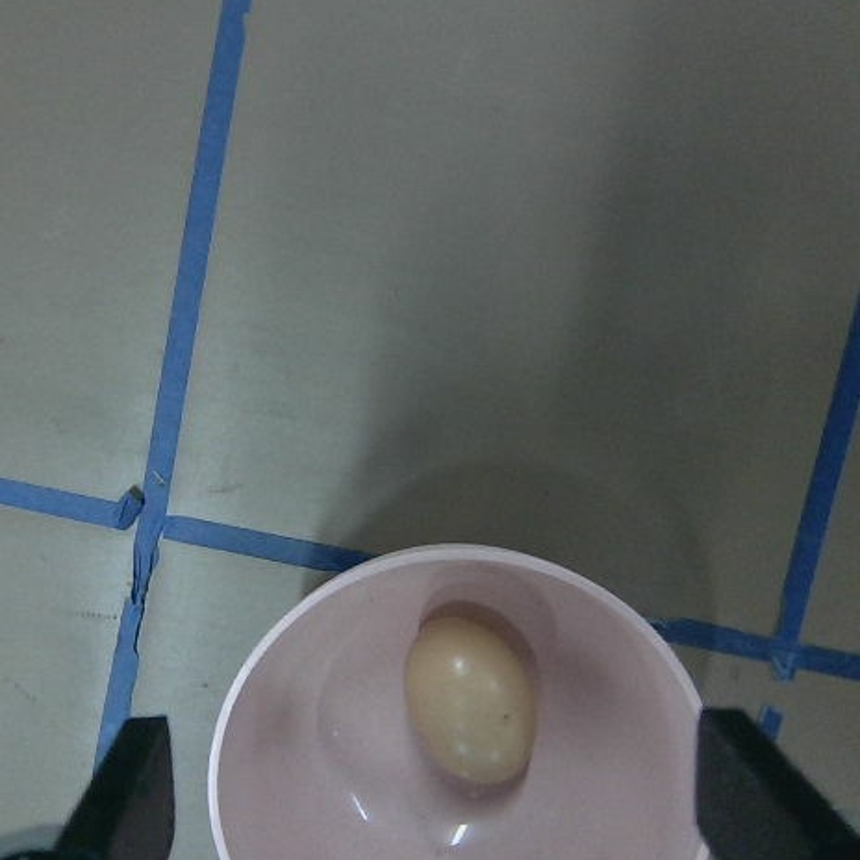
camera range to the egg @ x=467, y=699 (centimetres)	28.3
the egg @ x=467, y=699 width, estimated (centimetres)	4.3
